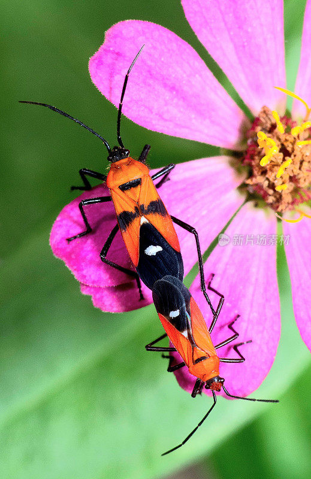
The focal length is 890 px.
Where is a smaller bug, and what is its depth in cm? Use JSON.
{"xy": [192, 340], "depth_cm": 8.9}
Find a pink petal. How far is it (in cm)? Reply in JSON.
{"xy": [181, 199], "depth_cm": 9.1}
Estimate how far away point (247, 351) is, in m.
0.088
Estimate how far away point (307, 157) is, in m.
0.096
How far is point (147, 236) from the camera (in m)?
0.088
